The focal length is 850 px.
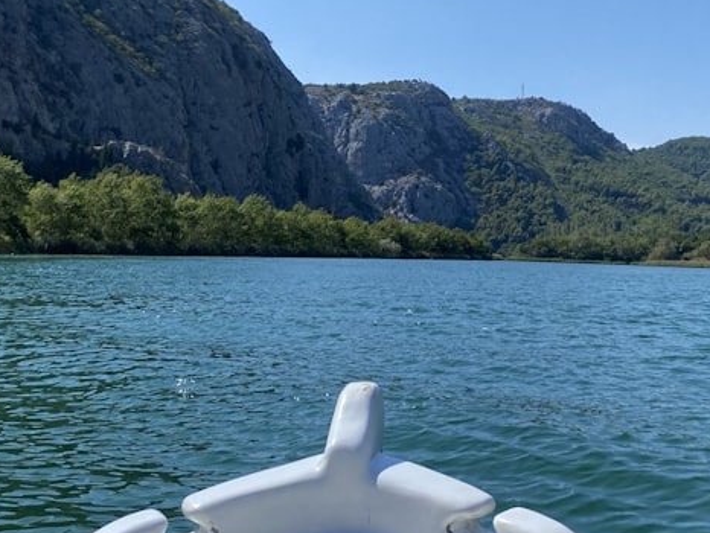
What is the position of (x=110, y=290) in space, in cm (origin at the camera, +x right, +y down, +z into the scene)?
(-1366, 129, 4890)

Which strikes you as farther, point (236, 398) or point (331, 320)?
point (331, 320)

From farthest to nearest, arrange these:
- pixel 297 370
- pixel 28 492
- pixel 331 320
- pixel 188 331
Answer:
pixel 331 320, pixel 188 331, pixel 297 370, pixel 28 492

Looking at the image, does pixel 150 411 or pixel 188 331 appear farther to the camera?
pixel 188 331

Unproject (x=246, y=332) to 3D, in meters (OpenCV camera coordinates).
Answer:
(-3.83, 2.35, 30.87)

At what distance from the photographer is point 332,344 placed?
91.5 feet

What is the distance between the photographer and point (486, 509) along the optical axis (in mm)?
6085

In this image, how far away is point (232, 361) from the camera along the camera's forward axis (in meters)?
23.7

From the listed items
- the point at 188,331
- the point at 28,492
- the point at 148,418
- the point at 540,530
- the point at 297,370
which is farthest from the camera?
the point at 188,331

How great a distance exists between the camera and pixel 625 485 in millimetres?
11931

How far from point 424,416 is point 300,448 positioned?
3.50m

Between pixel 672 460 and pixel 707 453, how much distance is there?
91 cm

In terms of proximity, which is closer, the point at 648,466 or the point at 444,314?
the point at 648,466

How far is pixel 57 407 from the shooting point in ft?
54.6

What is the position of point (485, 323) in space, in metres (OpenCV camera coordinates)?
(5.65, 2.45, 36.56)

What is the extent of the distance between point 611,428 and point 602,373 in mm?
6914

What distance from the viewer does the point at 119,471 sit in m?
12.3

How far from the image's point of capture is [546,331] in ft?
110

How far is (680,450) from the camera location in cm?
1381

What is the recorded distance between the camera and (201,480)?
39.3 feet

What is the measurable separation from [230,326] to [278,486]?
26.7 meters

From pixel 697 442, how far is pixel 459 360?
10.7 meters

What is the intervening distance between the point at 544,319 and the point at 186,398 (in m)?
24.6
